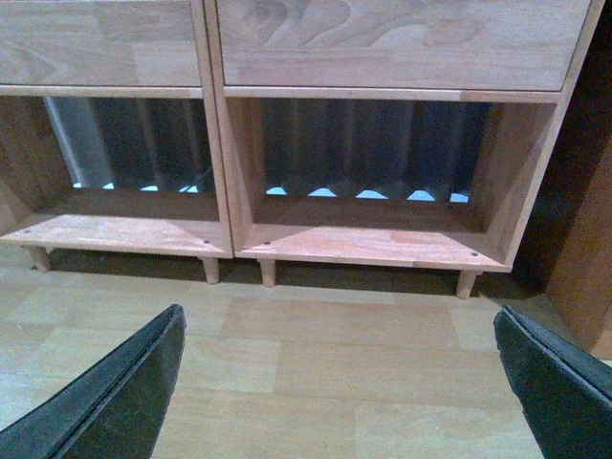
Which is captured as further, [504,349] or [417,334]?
[417,334]

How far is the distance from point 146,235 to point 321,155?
19.29 inches

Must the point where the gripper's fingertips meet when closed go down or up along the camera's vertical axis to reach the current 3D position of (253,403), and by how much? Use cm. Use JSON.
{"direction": "down", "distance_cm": 28.5}

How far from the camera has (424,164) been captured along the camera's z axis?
101.1 cm

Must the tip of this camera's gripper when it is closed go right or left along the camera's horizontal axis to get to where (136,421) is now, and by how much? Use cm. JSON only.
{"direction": "left", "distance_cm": 4.3}

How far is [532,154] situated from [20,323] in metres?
1.125

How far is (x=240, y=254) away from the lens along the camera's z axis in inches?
34.70

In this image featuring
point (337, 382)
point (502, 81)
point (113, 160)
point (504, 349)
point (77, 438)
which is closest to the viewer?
point (77, 438)

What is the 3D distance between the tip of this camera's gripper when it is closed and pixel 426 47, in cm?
60.2

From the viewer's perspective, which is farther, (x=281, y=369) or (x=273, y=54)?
(x=281, y=369)

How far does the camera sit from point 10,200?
910mm

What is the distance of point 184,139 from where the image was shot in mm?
1007

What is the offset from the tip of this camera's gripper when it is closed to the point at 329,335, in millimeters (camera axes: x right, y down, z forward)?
(43, 196, 721)

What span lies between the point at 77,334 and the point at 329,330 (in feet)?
1.799

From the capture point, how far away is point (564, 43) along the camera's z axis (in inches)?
22.26

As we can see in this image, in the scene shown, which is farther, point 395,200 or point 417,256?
point 395,200

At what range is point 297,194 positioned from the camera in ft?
3.566

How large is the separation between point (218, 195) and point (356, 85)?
1.149 feet

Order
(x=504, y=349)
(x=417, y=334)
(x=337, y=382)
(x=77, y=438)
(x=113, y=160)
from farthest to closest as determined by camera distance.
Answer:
1. (x=113, y=160)
2. (x=417, y=334)
3. (x=337, y=382)
4. (x=504, y=349)
5. (x=77, y=438)

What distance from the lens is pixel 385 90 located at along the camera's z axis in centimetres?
62.2

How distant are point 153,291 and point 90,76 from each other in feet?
1.635

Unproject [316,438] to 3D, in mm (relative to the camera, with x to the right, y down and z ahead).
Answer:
(18, 344, 636)

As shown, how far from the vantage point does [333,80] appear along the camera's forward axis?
2.044ft

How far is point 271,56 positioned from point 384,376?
61.4 cm

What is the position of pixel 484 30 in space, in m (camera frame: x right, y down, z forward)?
(0.268, -0.306, 0.566)

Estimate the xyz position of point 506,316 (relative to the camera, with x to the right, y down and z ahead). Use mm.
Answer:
(51, 21, 95)

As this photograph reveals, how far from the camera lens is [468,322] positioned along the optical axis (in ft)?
2.778
